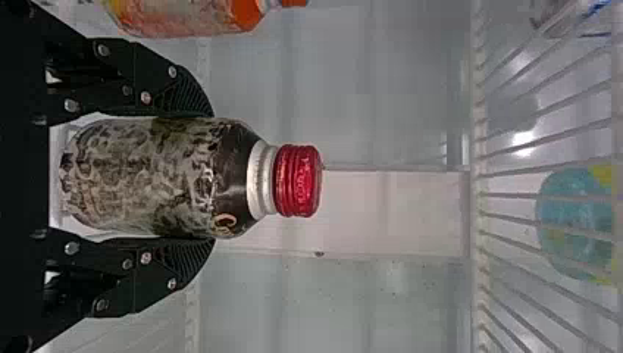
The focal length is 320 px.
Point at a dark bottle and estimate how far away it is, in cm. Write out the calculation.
Pixel: (184, 178)
Endpoints: (191, 119), (191, 237)
Size in pixels = 237 − 119 = 118 px
True size ≈ 5.7 cm
Depth = focal length × true size / size in pixels = 320 × 5.7 / 118 = 15.5 cm
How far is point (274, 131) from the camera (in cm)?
35.2
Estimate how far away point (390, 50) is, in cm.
33.3
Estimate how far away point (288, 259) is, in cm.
34.1
